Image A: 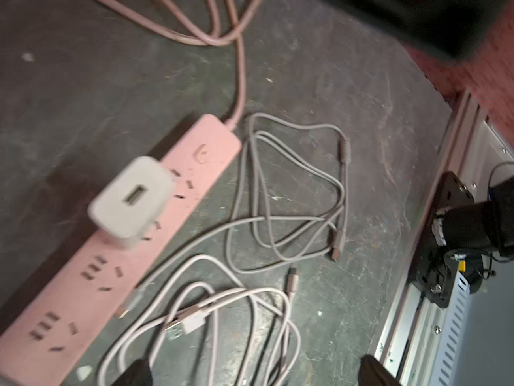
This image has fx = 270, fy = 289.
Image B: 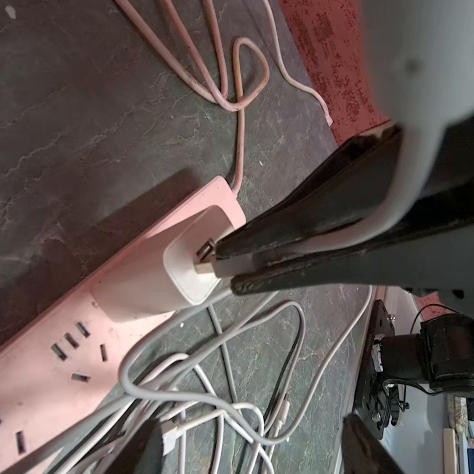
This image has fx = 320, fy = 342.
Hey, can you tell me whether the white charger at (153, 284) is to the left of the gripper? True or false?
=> True
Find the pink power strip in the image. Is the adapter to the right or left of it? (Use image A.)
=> Right
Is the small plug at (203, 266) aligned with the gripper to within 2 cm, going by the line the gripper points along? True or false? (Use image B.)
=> False
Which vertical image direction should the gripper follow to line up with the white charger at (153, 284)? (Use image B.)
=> Up
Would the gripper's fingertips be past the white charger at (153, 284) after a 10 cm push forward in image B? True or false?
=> True
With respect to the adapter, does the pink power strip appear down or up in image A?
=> Down
